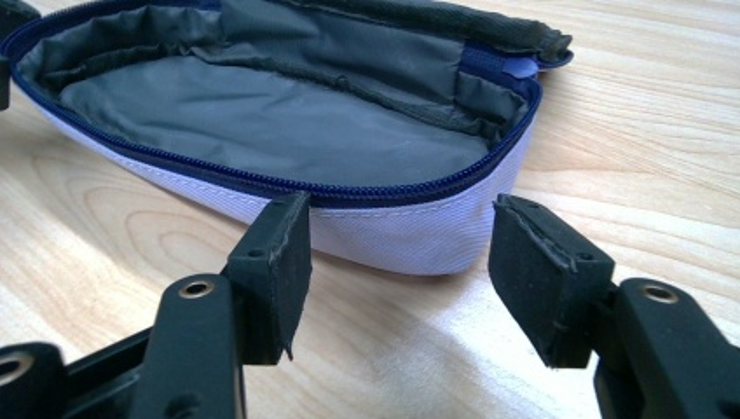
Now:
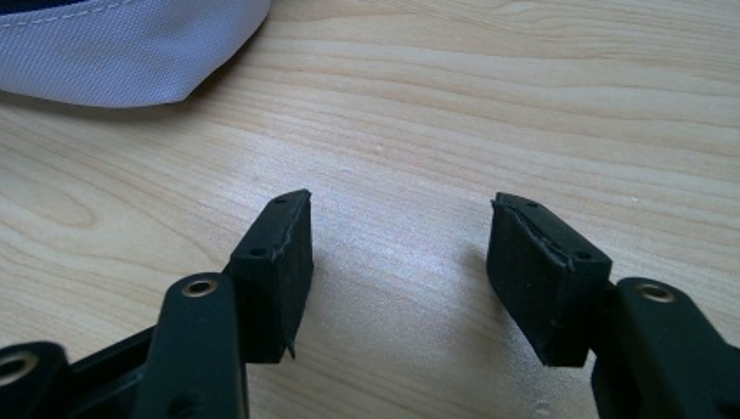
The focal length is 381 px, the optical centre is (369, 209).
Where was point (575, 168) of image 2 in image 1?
out of view
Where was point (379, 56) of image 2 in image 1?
[626, 221]
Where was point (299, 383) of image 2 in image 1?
out of view
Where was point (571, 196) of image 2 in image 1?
out of view
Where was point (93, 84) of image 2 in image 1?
[406, 255]
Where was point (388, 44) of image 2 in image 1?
[632, 207]
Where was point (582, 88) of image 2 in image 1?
out of view
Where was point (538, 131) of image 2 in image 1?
out of view
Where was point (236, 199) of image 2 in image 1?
[515, 376]
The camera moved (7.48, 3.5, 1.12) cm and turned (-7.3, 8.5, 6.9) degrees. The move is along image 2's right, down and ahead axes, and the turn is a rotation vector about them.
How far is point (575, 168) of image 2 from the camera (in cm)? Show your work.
Match in image 1: out of view, so can't triangulate
Depth by eye ≈ 12.6 cm
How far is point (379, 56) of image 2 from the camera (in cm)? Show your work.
Match in image 1: (626, 221)
Lens distortion: small
Without the rotation = (626, 221) rotated by (7.3, -8.5, -6.9) degrees = (549, 148)
Disparity in x = 549 - 379 = 170 px
Pixels from centre = 549 - 369 = 180 px
Depth = (focal length × move right - pixels from centre × move ahead) / disparity = (381 × 7.48 - 180 × 1.12) / 170 = (2849.88 - 201.6) / 170 = 2648.28 / 170 = 15.6 cm
